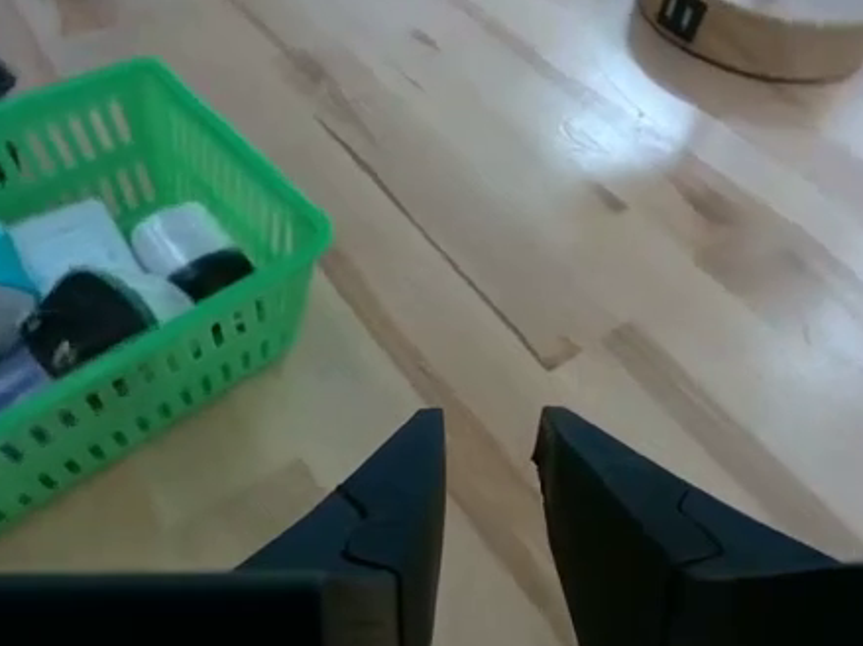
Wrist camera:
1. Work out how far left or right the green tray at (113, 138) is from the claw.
12.9 centimeters to the left.
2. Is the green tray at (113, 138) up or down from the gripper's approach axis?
Up.
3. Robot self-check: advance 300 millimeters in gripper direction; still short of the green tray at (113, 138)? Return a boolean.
False
